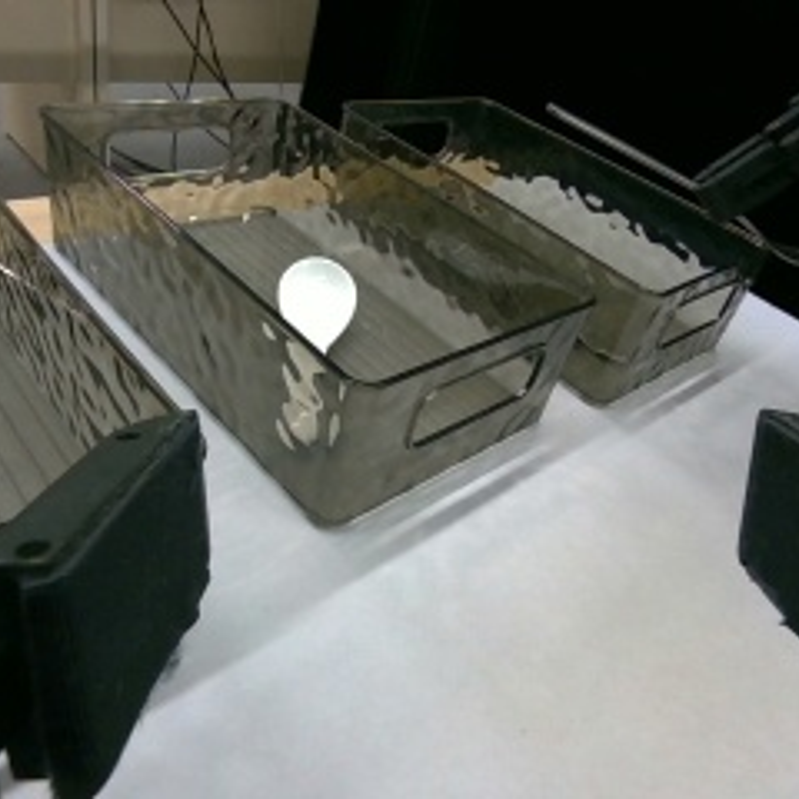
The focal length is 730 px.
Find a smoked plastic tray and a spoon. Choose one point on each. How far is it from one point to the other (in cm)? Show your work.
Smoked plastic tray: at (211, 191), depth ≈ 46.2 cm
Spoon: at (314, 287), depth ≈ 39.5 cm
Difference across the image ≈ 10.5 cm
Depth difference = 46.2 - 39.5 = 6.7 cm
Distance = √(difference across the image² + depth difference²) = √(10.5² + 6.7²) = 12.5 cm
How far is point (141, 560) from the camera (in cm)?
7.9
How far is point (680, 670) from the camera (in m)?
0.278
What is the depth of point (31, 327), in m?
0.297
